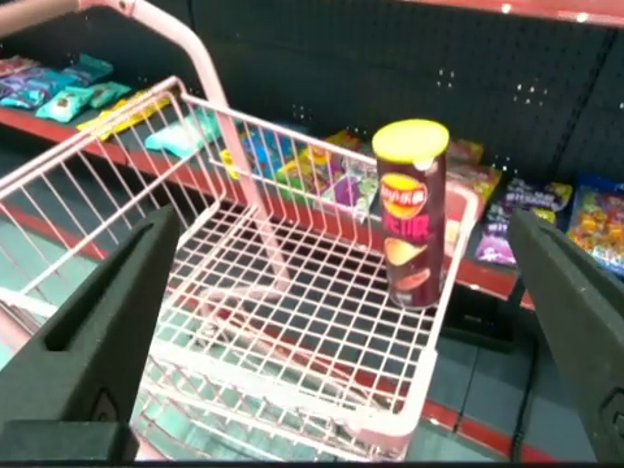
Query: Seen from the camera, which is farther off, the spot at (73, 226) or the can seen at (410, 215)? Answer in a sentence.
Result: Between the spot at (73, 226) and the can seen at (410, 215), the one lying at greater depth is the spot at (73, 226).
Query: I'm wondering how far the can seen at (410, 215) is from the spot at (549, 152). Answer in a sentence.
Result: A string stretched from the spot at (549, 152) to the can seen at (410, 215) would measure 56.2 centimeters.
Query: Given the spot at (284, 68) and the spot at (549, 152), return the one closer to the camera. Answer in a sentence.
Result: For the spot at (284, 68) versus the spot at (549, 152), closer to the camera is the spot at (549, 152).
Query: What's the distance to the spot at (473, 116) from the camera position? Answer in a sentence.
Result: In camera coordinates, the spot at (473, 116) has a depth of 83.8 centimeters.
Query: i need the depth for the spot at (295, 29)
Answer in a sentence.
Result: The distance from the camera to the spot at (295, 29) is 89.9 centimeters.
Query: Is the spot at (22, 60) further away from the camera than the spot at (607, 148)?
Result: Yes
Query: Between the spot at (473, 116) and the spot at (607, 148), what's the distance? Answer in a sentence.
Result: In the real scene, the spot at (473, 116) and the spot at (607, 148) are separated by 24.1 centimeters, point to point.
